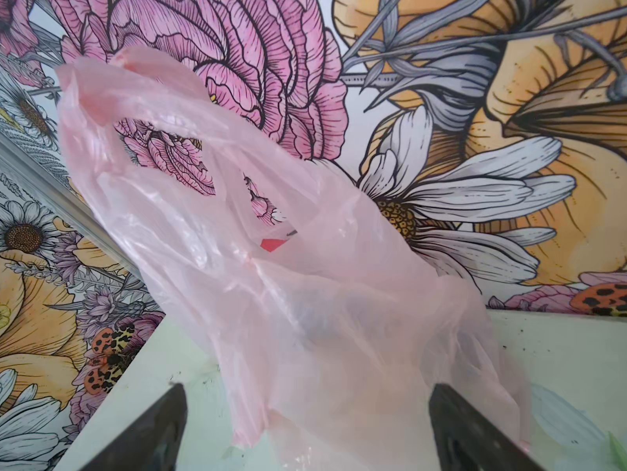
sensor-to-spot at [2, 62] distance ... 36 cm.
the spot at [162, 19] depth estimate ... 24 cm.
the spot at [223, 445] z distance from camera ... 35 cm.
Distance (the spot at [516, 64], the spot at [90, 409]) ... 89 cm.
